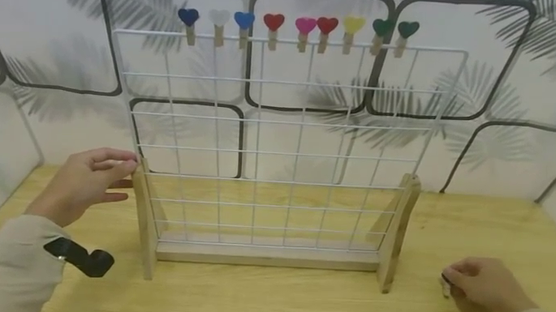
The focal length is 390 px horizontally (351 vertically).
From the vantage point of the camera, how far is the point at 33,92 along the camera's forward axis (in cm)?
63.2

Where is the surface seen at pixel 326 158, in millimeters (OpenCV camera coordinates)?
(88, 5, 721)

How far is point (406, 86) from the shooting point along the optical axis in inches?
24.58

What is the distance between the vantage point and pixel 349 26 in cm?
37.8

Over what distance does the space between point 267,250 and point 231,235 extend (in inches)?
2.36

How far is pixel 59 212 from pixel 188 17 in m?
0.25

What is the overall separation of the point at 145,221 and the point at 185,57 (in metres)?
0.27

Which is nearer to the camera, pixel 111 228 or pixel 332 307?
pixel 332 307

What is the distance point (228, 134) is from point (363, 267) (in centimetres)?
32.9

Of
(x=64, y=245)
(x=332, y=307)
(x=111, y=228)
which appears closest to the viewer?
(x=64, y=245)

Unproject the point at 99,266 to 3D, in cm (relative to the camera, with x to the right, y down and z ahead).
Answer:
(-19.0, 13.0, 39.5)

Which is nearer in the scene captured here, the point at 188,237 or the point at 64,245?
the point at 64,245

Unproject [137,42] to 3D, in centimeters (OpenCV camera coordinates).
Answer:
(-20.2, -18.2, 56.8)

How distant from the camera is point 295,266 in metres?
0.58

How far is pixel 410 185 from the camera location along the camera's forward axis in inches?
19.74

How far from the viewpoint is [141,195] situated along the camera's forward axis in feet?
1.60

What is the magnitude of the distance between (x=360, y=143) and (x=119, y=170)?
1.372 ft

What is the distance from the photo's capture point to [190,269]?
0.57 metres

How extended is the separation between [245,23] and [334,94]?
0.29 m

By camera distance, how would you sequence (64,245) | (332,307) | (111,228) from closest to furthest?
(64,245) < (332,307) < (111,228)

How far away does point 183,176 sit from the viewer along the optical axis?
28.27 inches

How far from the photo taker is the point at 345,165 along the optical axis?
2.384 feet
